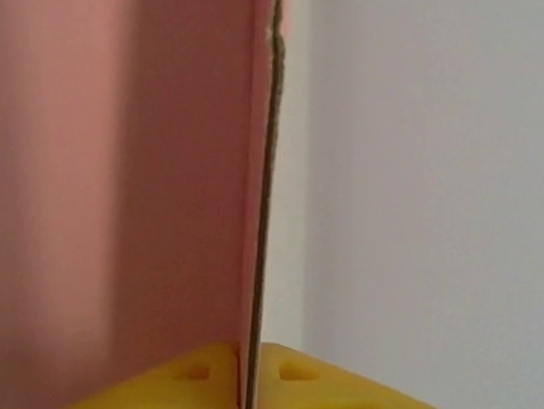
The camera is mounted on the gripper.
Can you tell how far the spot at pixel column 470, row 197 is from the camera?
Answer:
Approximately 51.5 centimeters.
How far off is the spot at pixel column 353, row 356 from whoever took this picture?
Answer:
About 58.2 centimeters from the camera.
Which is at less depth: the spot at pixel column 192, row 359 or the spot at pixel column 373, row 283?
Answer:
It's the spot at pixel column 192, row 359.
